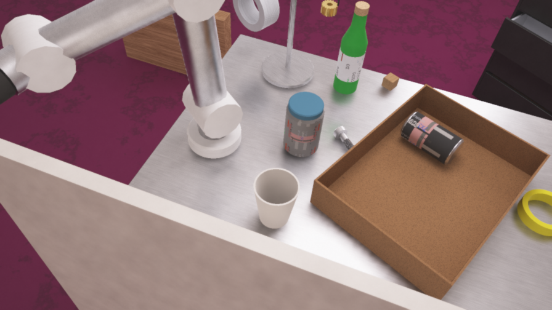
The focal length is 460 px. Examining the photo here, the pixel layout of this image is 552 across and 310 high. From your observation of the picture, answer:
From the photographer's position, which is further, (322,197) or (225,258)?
(322,197)

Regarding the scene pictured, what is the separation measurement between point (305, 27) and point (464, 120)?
4.947 ft

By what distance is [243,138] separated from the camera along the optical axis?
103.7cm

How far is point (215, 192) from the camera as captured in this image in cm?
94.1

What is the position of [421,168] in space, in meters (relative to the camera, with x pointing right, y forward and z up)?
(0.315, 1.004, -0.029)

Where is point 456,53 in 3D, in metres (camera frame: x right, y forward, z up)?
(0.912, 2.338, 0.516)

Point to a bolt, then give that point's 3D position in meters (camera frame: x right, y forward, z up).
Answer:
[343,136], at (0.150, 1.026, 0.040)

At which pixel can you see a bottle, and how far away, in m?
(352,51), 1.049 m

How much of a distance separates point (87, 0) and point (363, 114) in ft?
6.470

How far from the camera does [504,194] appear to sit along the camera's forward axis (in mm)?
970

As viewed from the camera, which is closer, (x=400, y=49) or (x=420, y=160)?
(x=420, y=160)

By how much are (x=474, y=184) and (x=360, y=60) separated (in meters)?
0.373

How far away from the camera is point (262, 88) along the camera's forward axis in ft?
3.760

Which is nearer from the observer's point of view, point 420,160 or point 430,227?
point 430,227

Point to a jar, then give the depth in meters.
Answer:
(303, 123), 0.924 meters

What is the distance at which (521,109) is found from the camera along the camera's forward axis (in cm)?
195.4

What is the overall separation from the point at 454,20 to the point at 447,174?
71.58 inches

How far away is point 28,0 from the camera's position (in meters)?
2.448

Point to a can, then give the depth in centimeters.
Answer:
(431,138), 98.6 centimeters

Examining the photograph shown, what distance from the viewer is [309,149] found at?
0.988 metres

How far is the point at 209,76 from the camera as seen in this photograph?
0.843 meters
